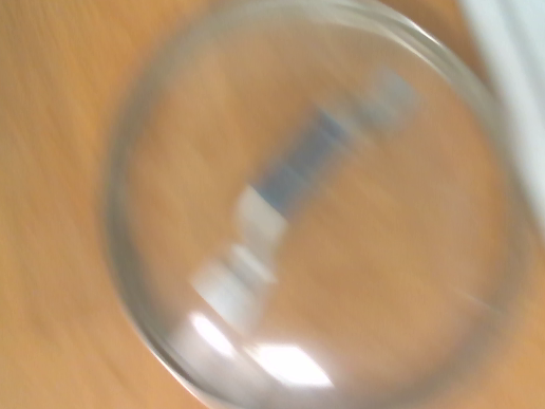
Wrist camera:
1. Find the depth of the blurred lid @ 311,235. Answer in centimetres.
Close to 31.0 centimetres.
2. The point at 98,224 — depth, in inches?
Estimated at 13.0 inches.
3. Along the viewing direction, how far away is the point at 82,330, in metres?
0.328 metres.
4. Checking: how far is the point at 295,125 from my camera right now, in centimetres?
Estimated at 31.1 centimetres.
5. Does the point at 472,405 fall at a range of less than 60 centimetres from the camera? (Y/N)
Y
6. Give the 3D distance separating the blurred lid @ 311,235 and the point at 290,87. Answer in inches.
About 2.9 inches, straight-line.
